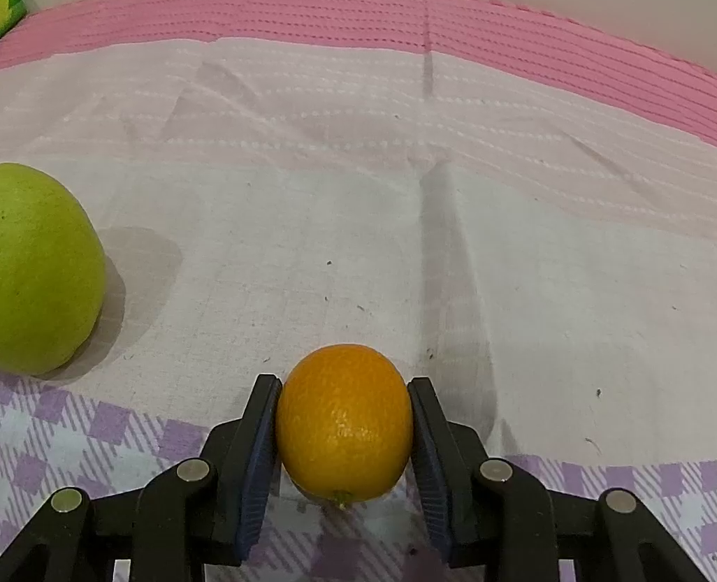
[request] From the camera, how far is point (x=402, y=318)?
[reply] ~141 mm
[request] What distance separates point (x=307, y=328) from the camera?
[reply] ~138 mm
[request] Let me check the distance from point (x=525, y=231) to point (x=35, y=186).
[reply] ~173 mm
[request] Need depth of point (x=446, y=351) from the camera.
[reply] ~131 mm
